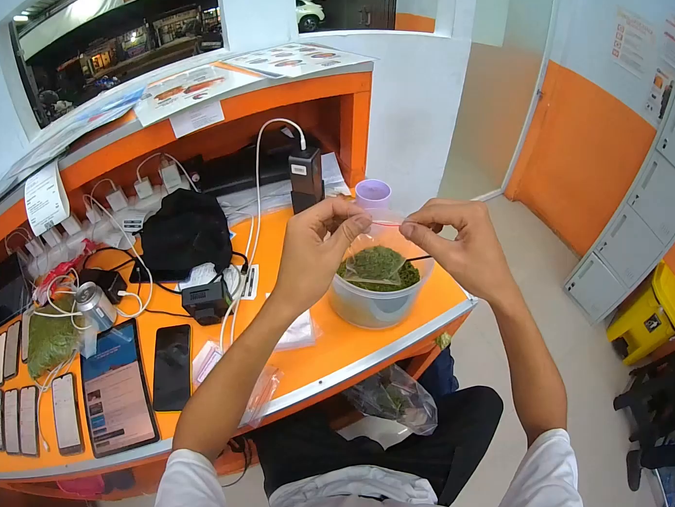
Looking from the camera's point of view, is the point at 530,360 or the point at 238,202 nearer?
the point at 530,360

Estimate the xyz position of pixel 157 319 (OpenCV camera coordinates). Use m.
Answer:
(-0.346, 0.124, 0.489)

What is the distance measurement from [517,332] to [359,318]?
255 millimetres

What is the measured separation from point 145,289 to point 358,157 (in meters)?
0.555

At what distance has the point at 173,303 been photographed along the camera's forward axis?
20.49 inches

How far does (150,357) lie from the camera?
0.433m

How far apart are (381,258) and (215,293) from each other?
28.3cm

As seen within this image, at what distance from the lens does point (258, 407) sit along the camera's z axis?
0.392m

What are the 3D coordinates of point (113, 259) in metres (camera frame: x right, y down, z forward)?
(-0.546, 0.007, 0.577)

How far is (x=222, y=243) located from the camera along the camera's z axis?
55.1 cm

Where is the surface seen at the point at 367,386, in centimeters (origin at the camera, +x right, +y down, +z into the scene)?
(7.9, 34.0, 71.3)

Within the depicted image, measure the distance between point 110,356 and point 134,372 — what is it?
7.6 centimetres

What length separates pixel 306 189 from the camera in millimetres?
581

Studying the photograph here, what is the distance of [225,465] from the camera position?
89.1cm

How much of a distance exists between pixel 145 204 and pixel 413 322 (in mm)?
681

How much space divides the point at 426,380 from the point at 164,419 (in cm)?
77.6

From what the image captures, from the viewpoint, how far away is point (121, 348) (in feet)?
1.444

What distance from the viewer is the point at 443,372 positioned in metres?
0.934

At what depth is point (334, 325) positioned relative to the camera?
1.621 ft
